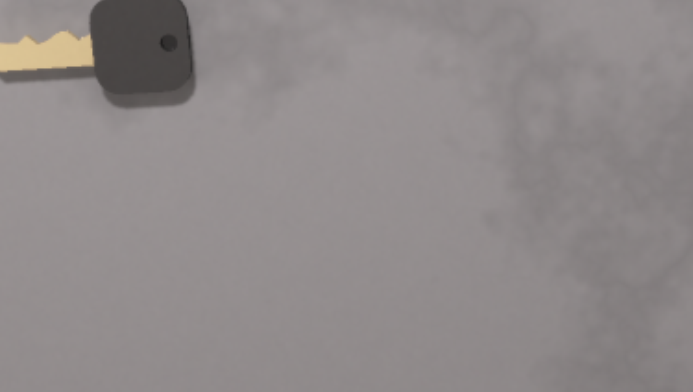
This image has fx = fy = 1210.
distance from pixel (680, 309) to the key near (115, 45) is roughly 14.6 centimetres
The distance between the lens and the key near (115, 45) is 27.2 centimetres.
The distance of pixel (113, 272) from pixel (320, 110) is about 6.4 centimetres.
